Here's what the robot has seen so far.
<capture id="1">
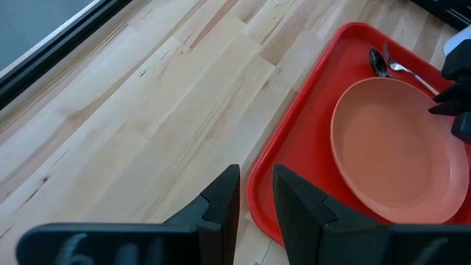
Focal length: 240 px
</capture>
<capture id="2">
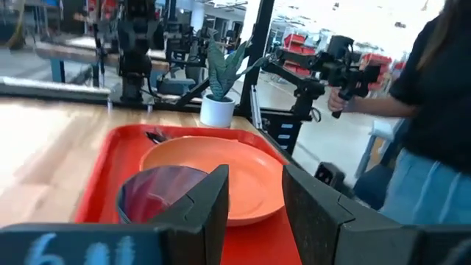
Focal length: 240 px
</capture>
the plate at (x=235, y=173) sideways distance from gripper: 0.5 inches left.
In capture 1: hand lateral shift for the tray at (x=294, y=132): 3.3 inches right.
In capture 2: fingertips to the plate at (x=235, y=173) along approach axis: 12.2 inches.
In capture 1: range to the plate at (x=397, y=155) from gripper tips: 16.2 inches.
